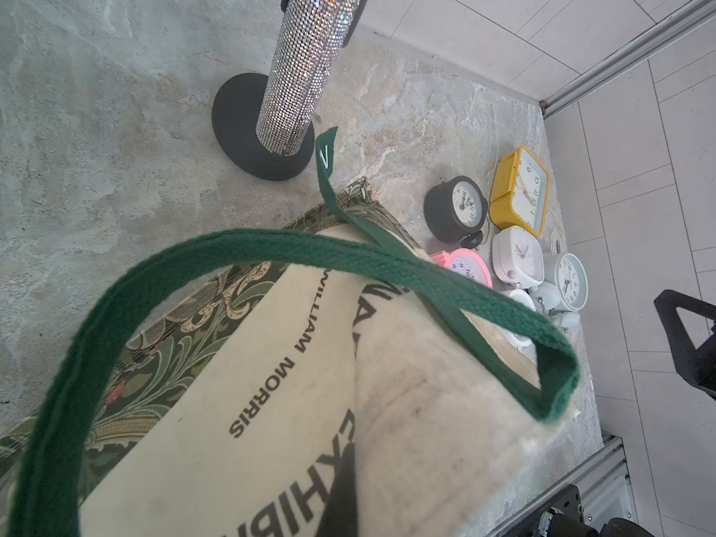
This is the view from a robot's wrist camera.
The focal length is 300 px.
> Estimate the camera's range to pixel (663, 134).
56.3 cm
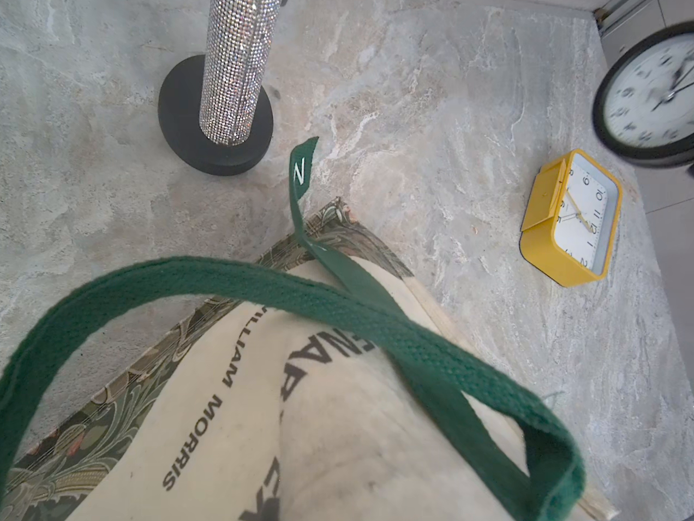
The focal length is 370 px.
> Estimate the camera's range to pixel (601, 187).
55.2 cm
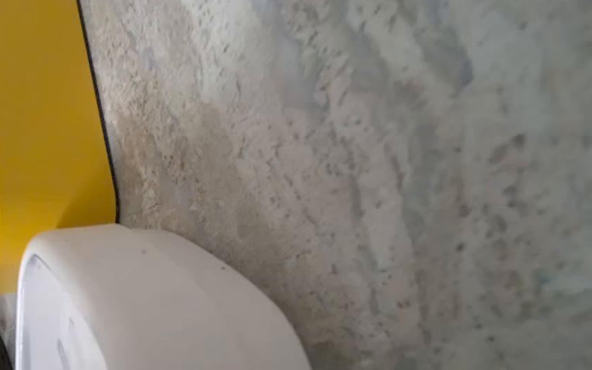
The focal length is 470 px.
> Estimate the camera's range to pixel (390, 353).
9.8 cm
